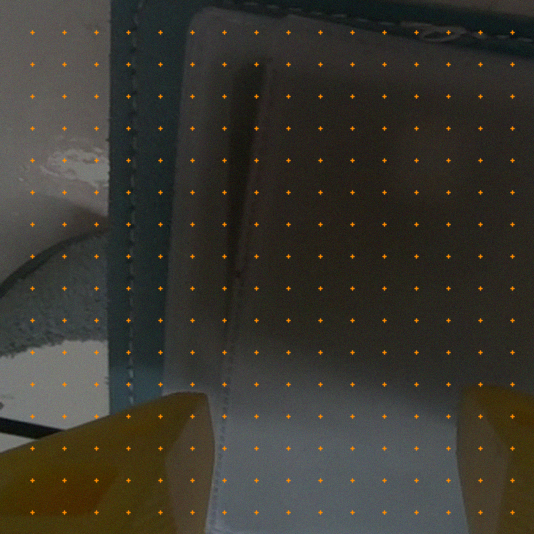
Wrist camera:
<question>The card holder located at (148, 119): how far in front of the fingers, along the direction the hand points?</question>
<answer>0.6 inches</answer>
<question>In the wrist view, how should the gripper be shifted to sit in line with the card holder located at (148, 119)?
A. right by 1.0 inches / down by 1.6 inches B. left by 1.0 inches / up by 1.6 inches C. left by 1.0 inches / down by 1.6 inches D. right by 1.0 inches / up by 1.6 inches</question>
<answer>B. left by 1.0 inches / up by 1.6 inches</answer>
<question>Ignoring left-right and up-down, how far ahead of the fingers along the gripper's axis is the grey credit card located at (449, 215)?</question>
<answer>0.4 inches</answer>
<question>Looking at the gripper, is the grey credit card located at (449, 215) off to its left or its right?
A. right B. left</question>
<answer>A. right</answer>
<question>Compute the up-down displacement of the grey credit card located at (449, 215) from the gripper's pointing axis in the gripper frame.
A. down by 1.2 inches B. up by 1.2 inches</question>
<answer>B. up by 1.2 inches</answer>
